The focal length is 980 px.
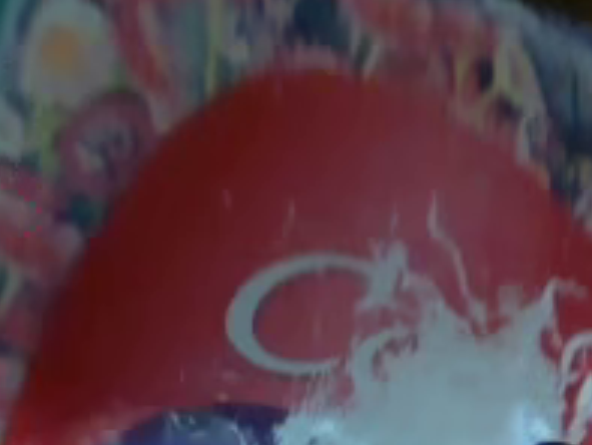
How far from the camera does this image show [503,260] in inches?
5.23

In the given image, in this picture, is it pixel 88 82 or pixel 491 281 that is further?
pixel 491 281

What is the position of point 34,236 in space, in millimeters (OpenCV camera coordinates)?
(-29, 2, 108)

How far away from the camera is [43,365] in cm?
10.8

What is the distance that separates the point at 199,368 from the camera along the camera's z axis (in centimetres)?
11.3

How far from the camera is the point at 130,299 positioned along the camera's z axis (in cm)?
11.0

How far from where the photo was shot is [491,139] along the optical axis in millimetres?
133

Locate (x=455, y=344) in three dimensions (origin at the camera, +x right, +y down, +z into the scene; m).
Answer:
(0.018, 0.015, 0.127)

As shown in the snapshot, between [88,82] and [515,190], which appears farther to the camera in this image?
[515,190]

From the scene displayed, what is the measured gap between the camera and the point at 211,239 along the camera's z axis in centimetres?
11.3

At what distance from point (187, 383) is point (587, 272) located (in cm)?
5.9

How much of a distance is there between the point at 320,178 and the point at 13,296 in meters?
0.038

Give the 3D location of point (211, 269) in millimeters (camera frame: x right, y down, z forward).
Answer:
(-10, 5, 113)

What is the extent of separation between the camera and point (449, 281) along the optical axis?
127 millimetres

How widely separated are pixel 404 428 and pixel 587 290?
35 millimetres

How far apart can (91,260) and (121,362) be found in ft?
0.040

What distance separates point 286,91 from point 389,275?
0.025 metres

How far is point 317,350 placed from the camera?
11.9 cm

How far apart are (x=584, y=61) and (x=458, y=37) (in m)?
0.022

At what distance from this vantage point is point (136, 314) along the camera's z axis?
111mm
